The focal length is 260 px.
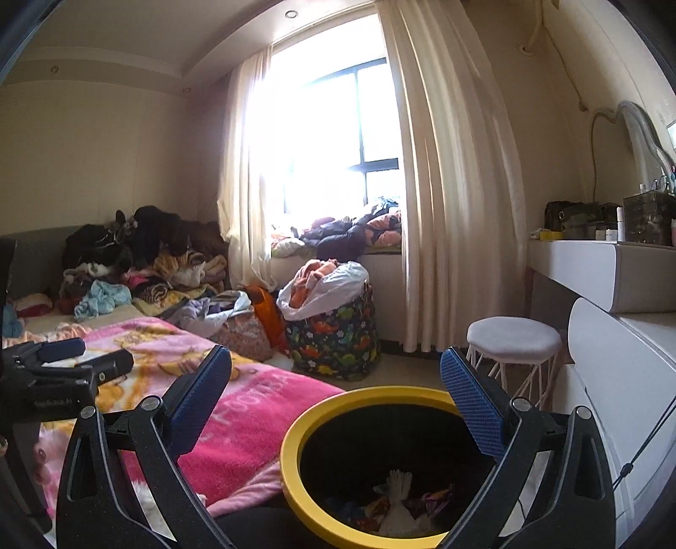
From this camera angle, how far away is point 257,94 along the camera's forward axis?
1.726 metres

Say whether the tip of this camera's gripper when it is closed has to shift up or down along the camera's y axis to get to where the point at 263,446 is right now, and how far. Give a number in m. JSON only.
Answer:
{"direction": "down", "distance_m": 0.186}

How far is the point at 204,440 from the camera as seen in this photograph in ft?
0.884

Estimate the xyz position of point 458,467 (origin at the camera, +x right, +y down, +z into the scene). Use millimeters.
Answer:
(174, 271, 264)

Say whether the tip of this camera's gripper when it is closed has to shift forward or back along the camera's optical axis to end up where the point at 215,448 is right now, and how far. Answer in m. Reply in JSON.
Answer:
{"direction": "forward", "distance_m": 0.129}

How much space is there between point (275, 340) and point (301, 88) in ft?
9.135

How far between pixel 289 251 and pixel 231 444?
67.79 inches

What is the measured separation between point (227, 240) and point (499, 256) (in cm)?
198.7

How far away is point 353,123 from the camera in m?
2.266

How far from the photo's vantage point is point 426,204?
1.246m

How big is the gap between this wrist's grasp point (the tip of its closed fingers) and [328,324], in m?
1.153

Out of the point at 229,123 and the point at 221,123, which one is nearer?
the point at 229,123

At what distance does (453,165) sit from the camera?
118.7 cm

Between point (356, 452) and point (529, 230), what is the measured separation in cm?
134.1

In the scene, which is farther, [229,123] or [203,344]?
[229,123]

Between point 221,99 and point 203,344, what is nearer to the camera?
point 203,344

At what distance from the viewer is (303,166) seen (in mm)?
2612

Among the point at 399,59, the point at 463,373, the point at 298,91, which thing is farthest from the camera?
the point at 298,91

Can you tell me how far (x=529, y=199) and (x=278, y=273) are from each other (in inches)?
70.60

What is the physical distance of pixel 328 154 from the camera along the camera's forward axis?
2.459m

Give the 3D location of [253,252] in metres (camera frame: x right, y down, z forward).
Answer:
(-0.618, -0.187, 1.862)

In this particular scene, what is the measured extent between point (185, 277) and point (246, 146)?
1.119 metres

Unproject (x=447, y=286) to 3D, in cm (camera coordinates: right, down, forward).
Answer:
(58.0, 4.5, 127.2)

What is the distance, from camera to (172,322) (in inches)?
58.06

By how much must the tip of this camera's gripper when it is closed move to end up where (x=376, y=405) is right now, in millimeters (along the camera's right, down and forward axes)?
(58, 150, 214)

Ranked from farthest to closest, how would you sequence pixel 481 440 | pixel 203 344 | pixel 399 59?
pixel 399 59 > pixel 203 344 > pixel 481 440

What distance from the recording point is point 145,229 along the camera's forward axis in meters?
1.504
